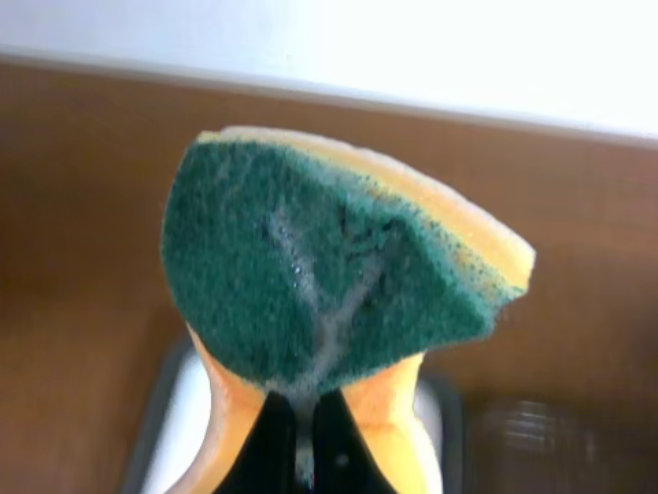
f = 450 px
hey which is further back, the sponge located at (322, 287) or point (621, 450) point (621, 450)
I want to know how far point (528, 361) is from the sponge located at (322, 287). Use cm. Number only. 28.5
What's the z-distance of point (528, 361) from the camera, in cm? Number only. 32.4
Is point (91, 262) more in the foreground than point (337, 103)? Return a boolean. True
How much distance separates the camera from point (513, 172), in cm? Number only. 41.4
In this image, is point (10, 313) over 20 cm away from the camera? Return a boolean. True
From the camera, how far is point (333, 389), in cm? Number only. 8.8
Estimate the true distance between point (621, 450) and point (333, 389). Use cm. Number only. 29.8
